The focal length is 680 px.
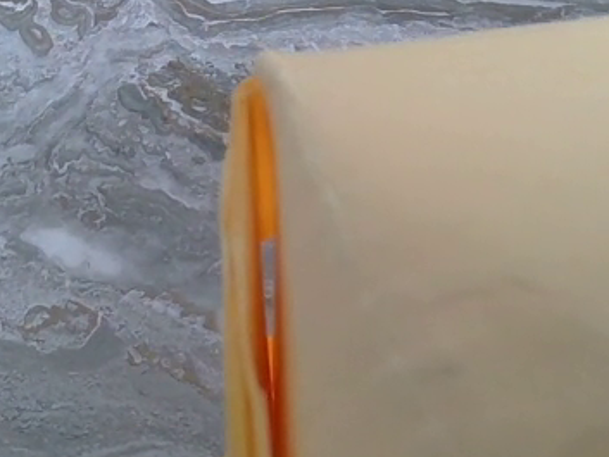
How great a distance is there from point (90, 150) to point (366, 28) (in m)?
0.144

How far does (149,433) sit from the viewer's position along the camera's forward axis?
0.185m

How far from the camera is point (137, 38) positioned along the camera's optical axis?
27.4 centimetres

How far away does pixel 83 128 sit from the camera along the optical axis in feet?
0.790

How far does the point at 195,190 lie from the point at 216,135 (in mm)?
27

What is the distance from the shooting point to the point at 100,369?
19.2 centimetres

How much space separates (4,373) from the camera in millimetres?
185

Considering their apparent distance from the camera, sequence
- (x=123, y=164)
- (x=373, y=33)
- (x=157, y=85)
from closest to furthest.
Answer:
(x=123, y=164), (x=157, y=85), (x=373, y=33)

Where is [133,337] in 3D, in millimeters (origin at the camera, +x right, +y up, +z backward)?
(-51, -32, -200)

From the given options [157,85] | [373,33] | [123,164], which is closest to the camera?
[123,164]

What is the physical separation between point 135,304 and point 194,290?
0.062ft

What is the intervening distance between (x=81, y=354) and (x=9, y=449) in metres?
0.032

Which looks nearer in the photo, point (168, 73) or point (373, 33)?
point (168, 73)

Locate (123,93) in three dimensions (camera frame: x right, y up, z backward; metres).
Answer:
(-0.069, 0.051, -0.255)

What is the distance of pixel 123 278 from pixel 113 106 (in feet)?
0.246

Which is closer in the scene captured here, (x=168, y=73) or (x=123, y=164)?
(x=123, y=164)

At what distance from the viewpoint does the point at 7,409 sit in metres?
0.179

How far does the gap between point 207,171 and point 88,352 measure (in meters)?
0.080

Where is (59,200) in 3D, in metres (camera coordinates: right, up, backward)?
(-0.081, 0.009, -0.221)

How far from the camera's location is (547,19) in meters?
0.351

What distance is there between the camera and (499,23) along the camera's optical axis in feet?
1.113

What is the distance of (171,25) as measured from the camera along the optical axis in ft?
0.931
